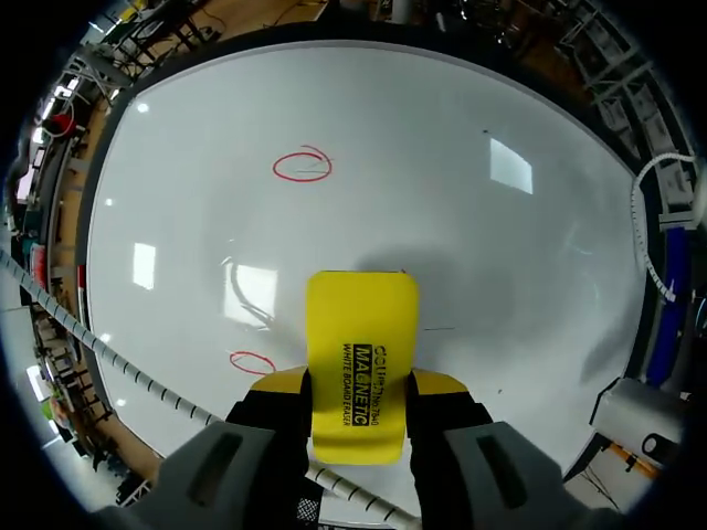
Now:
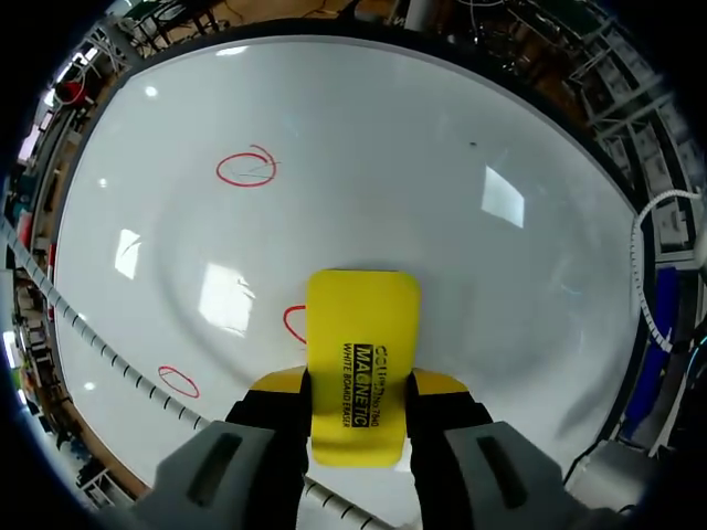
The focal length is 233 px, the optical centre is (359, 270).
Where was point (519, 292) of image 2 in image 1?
[534, 242]
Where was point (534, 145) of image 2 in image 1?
[531, 120]
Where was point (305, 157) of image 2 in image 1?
[353, 152]
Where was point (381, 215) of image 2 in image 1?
[423, 193]
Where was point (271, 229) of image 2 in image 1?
[337, 213]
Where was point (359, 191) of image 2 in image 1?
[403, 176]
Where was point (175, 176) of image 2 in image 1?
[228, 179]
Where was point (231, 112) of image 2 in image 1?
[272, 118]
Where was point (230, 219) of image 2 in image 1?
[297, 209]
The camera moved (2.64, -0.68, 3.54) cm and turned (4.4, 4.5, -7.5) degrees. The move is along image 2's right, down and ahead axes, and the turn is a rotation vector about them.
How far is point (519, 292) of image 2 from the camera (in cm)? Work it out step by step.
In image 1: (534, 242)
Lens distortion: too large to triangulate
Depth by eye ≈ 12.8 cm
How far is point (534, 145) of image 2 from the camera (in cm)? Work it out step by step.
In image 1: (531, 120)
Lens distortion: too large to triangulate
Depth by eye ≈ 13.3 cm
